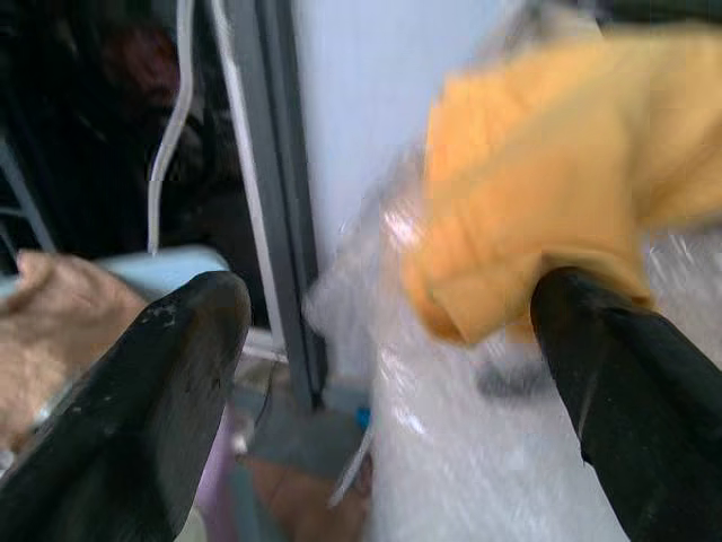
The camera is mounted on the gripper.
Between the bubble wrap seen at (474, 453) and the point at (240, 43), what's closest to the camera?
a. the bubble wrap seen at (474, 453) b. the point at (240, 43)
a. the bubble wrap seen at (474, 453)
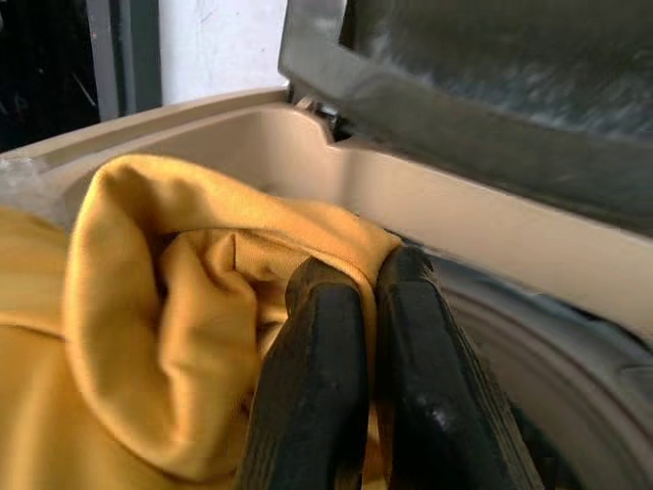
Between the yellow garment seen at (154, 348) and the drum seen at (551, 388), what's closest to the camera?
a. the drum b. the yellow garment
b. the yellow garment
